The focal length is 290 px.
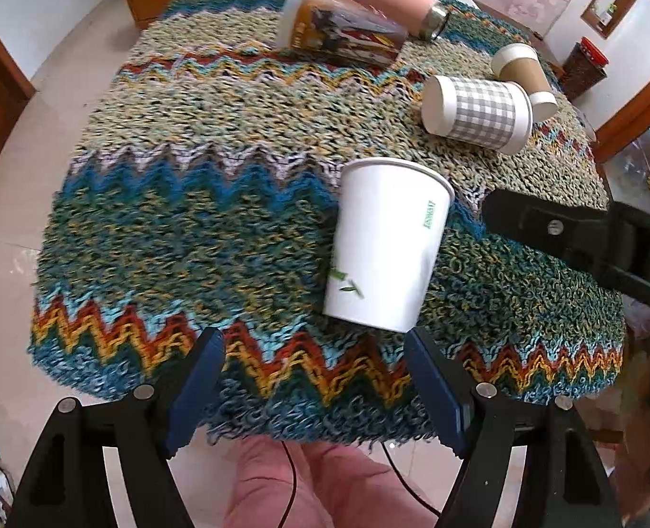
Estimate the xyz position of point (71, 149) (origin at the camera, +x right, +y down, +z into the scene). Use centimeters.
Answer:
(-110.7, -49.5, 84.3)

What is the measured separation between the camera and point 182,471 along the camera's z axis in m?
0.663

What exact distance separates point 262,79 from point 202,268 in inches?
7.05

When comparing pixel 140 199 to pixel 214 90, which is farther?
pixel 214 90

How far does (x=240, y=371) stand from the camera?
6.89 inches

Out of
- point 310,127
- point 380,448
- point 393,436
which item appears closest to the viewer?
point 393,436

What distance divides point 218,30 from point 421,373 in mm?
381

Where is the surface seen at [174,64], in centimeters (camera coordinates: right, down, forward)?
(-15.6, -20.9, 22.5)

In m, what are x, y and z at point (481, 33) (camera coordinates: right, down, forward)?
(0.263, -0.371, 0.312)

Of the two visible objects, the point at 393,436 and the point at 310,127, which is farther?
the point at 310,127

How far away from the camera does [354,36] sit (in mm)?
204

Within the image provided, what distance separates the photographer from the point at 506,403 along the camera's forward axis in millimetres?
66

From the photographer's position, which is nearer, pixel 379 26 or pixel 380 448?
pixel 379 26

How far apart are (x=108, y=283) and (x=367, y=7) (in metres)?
0.322

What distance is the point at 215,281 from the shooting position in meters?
0.186

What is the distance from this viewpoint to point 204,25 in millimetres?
247

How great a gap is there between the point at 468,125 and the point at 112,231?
11.50 inches

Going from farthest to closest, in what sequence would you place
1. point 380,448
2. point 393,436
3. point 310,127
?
point 380,448, point 310,127, point 393,436

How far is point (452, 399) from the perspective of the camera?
72mm

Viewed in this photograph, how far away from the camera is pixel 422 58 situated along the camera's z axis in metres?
0.263

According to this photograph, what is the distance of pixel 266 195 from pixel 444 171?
14.9cm

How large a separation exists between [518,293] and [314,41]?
285 millimetres

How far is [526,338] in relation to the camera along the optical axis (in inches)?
7.96
